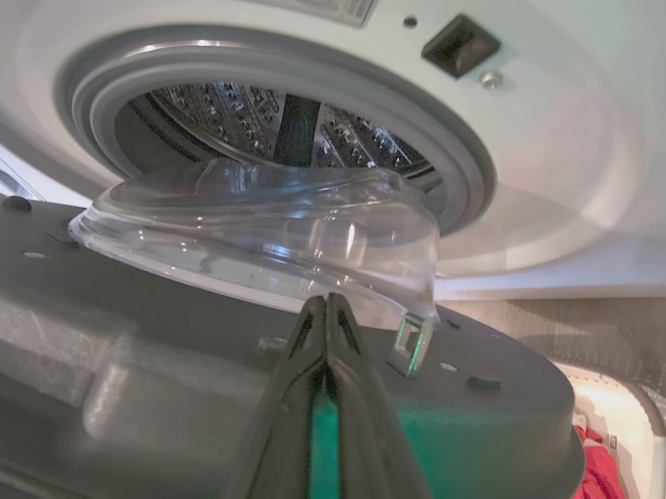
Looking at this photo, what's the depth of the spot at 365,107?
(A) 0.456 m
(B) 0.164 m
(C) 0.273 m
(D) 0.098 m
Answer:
B
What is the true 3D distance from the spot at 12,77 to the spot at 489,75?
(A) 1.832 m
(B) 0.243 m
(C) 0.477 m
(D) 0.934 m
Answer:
B
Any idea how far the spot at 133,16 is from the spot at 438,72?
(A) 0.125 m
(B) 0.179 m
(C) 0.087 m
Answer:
A
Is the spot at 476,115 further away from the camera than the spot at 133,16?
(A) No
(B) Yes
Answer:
B
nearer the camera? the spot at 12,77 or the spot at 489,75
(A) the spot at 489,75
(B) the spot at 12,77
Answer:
A
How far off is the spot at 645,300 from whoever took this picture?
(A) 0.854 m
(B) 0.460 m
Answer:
B
